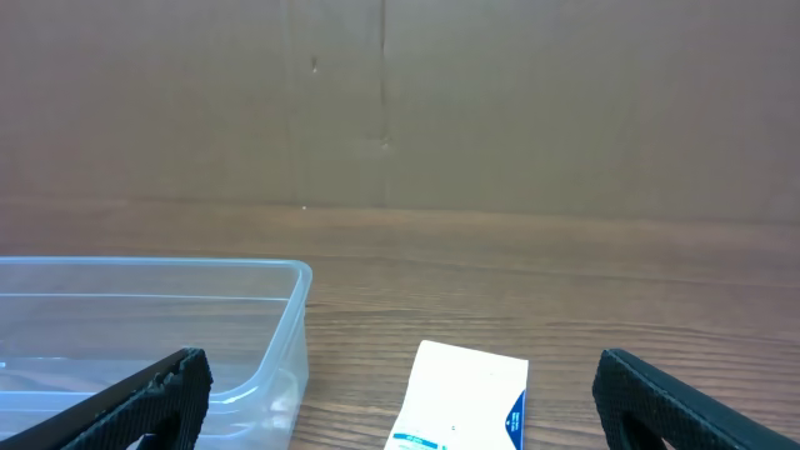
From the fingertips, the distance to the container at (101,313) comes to 15.3 in.
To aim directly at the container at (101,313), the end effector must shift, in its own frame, down.
